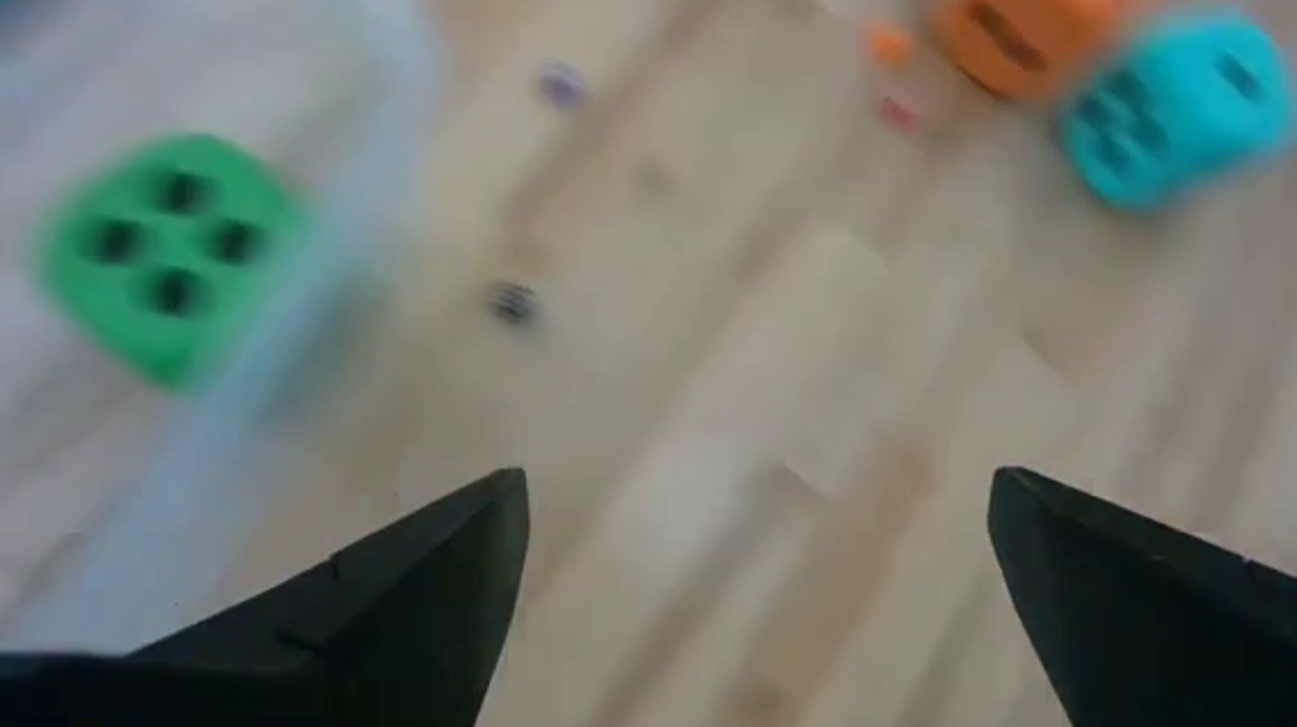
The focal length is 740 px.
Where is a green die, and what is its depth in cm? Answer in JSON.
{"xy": [174, 234], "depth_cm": 25.1}
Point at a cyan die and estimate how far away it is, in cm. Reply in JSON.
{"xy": [1190, 108], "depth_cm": 38.1}
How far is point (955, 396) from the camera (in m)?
0.40
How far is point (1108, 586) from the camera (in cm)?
8.0
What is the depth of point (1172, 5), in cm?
49.8
